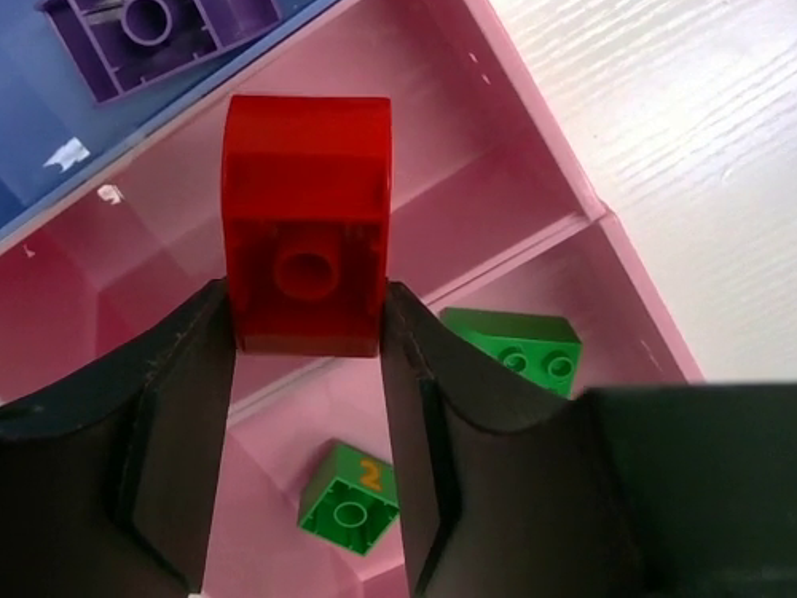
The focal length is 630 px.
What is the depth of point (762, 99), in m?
0.205
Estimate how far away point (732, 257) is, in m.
0.226
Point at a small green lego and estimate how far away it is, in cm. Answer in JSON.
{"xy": [348, 501], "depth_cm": 24.1}
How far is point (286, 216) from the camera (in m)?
0.117
